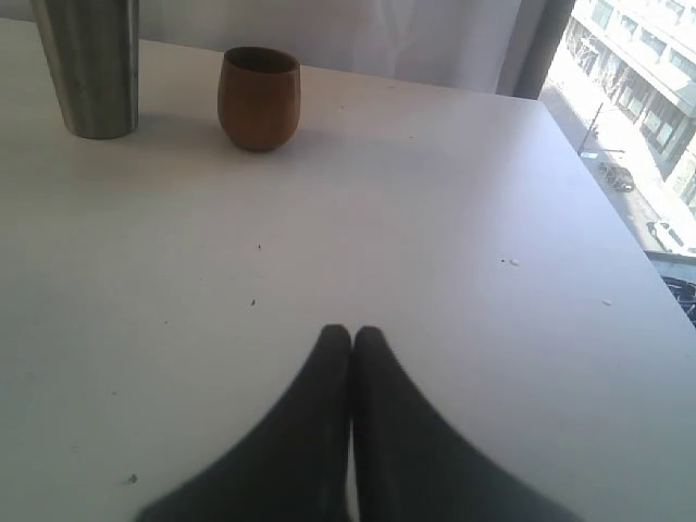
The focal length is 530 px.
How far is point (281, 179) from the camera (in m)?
0.468
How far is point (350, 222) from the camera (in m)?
0.430
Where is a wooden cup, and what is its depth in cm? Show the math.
Location: (259, 98)
Opposite edges: (259, 47), (259, 151)
Span in pixels = 151 − 47 = 104 px
Real span ≈ 9.7 cm
Depth = focal length × real span / span in pixels = 530 × 9.7 / 104 = 49.4 cm
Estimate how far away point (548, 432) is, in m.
0.294
